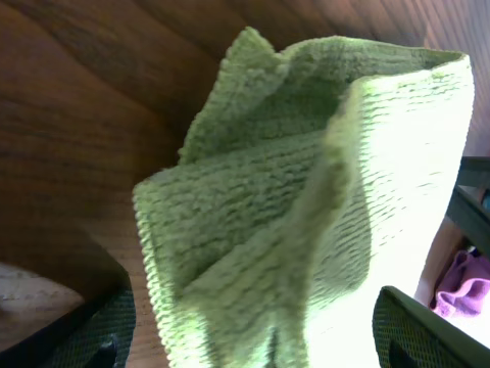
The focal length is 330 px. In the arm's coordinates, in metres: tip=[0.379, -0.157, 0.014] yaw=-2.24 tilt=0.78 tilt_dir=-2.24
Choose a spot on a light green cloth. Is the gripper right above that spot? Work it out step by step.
Light green cloth: at (290, 218)
Spot straight below the gripper: (246, 302)
Offset right in the picture ≈ 0.013 m
Offset up in the picture ≈ 0.024 m
Picture right, in the arm's axes = (cos(yaw), sin(yaw)) = (cos(-2.24), sin(-2.24)) = (-0.620, -0.784)
Picture up, in the arm's axes = (-sin(yaw), cos(yaw)) = (0.784, -0.620)
Move = offset right × picture right + offset up × picture up = 0.013 × (-0.620, -0.784) + 0.024 × (0.784, -0.620) = (0.011, -0.025) m
New position = tip + move = (0.379, -0.157) + (0.011, -0.025) = (0.390, -0.182) m
Length of the move = √(0.011² + (-0.025)²) = 0.027 m
Lined up (within 0.02 m)? 0.027 ≥ 0.02, so no
